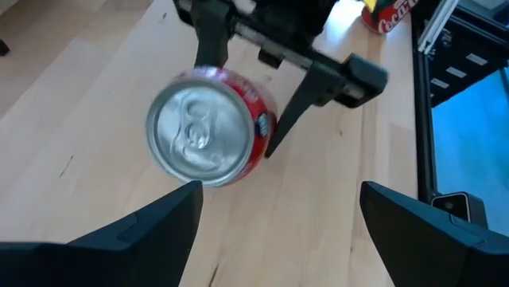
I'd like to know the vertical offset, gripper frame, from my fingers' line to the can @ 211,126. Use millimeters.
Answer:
14 up
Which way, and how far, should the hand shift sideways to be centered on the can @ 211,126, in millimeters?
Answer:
38 to the left
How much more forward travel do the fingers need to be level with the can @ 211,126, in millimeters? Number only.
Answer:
52
